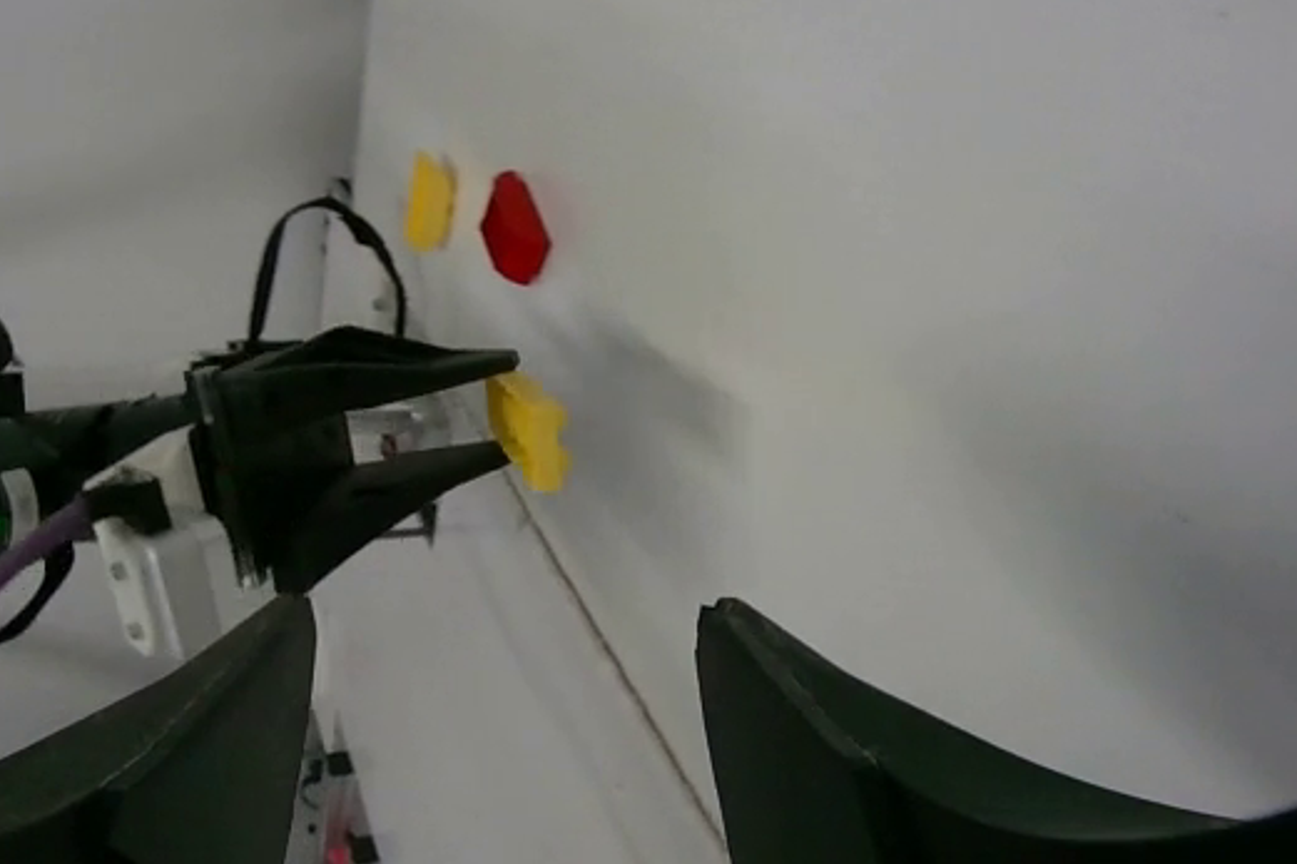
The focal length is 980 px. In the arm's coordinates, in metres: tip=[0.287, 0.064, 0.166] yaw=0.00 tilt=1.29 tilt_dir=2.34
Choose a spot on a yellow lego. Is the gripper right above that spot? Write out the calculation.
Yellow lego: pixel (529, 434)
Going straight down, the gripper lands at: (1246, 544)
Offset right in the picture ≈ -0.181 m
Offset up in the picture ≈ 0.020 m
Picture right, in the arm's axes = (cos(yaw), sin(yaw)) = (cos(0.00), sin(0.00)) = (1.000, 0.000)
Picture up, in the arm's axes = (-sin(yaw), cos(yaw)) = (0.000, 1.000)
Move = offset right × picture right + offset up × picture up = -0.181 × (1.000, 0.000) + 0.020 × (0.000, 1.000) = (-0.181, 0.020) m
Goal = tip + move = (0.287, 0.064) + (-0.181, 0.020) = (0.106, 0.084) m
Length of the move = √((-0.181)² + 0.020²) = 0.182 m
Lined up (within 0.02 m)? 0.182 ≥ 0.02, so no
